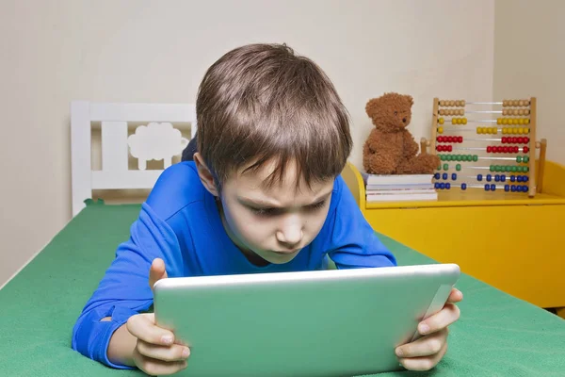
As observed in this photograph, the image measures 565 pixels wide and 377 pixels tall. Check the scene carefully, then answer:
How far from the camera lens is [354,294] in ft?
1.85

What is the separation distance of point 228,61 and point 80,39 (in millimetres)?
1536

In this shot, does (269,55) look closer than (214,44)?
Yes

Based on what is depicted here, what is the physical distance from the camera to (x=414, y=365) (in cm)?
67

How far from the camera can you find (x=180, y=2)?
2.20m

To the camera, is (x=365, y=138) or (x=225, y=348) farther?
(x=365, y=138)

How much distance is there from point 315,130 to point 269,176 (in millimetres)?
90

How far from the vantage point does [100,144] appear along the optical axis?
225 cm

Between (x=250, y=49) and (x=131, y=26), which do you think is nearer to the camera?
(x=250, y=49)

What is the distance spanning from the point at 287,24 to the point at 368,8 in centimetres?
35

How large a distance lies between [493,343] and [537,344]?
0.06m

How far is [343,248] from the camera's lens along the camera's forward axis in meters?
0.99

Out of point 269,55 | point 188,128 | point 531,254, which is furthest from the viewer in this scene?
point 188,128

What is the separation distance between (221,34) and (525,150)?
1.24m

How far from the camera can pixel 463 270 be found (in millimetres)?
1945

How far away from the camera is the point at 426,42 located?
7.94 ft

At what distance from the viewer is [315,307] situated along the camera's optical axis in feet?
1.86

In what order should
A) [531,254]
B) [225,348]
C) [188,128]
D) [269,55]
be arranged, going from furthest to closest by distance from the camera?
[188,128] > [531,254] > [269,55] > [225,348]

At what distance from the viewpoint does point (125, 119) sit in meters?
2.14

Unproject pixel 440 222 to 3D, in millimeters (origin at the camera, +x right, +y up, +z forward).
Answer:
(538, -117, 1938)

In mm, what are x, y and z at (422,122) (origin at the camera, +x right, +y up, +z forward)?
(600, 285, 2439)

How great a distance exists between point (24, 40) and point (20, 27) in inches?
1.9

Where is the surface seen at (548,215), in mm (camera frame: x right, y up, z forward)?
(917, -93, 1959)
